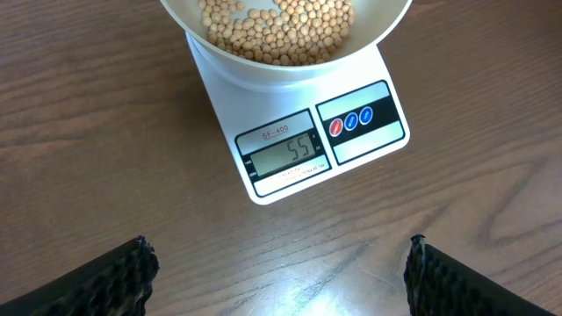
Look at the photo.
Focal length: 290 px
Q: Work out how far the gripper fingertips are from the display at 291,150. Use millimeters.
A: 154 millimeters
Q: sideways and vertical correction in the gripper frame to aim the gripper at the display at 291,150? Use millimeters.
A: right: 8 millimeters / down: 29 millimeters
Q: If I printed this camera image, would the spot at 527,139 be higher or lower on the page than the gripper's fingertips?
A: higher
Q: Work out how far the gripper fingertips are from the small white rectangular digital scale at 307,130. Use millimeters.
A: 162 millimeters
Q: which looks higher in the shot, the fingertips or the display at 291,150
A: the display at 291,150
